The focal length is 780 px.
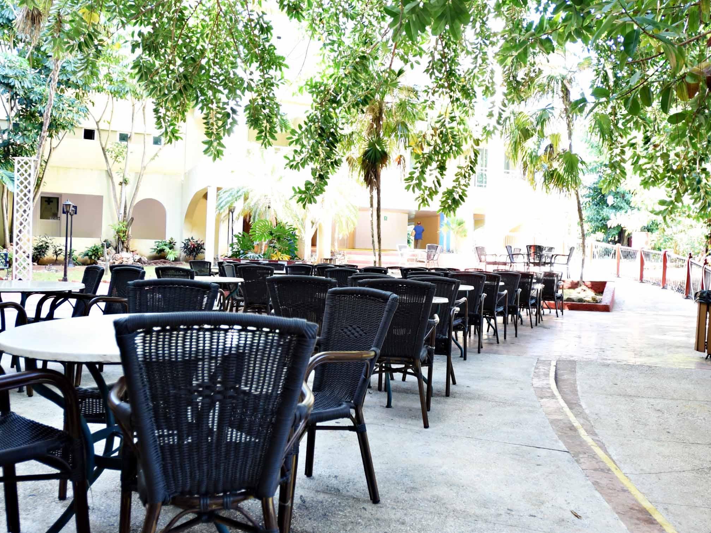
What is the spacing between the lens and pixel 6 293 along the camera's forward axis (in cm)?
627

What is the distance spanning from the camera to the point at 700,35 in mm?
5293

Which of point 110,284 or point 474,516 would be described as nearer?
point 474,516

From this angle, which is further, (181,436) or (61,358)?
(61,358)

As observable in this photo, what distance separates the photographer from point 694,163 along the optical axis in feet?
24.5

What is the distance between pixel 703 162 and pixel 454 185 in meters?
2.48

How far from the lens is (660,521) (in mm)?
3258

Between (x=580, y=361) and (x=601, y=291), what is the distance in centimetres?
1083

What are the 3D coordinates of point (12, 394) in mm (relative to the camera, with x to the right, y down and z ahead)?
(-2329, 874, 5500)

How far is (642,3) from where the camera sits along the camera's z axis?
4.44 metres

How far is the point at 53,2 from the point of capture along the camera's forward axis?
33.7 ft

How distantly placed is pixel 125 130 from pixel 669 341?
22589mm

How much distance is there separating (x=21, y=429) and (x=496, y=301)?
23.2 ft

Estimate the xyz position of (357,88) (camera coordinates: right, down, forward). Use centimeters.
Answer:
(3, -166, 731)

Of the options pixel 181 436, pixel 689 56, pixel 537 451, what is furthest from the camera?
pixel 689 56

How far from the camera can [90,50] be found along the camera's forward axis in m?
7.50

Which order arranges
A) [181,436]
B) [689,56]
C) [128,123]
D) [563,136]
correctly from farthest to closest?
[128,123]
[563,136]
[689,56]
[181,436]

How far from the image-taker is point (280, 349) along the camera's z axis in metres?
2.09

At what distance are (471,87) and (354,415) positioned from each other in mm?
5733

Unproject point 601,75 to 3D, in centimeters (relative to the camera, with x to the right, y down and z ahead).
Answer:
(155, -121, 485)

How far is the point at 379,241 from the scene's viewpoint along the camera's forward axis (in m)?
12.4

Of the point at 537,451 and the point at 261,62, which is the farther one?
the point at 261,62

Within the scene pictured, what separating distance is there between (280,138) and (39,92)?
319 inches
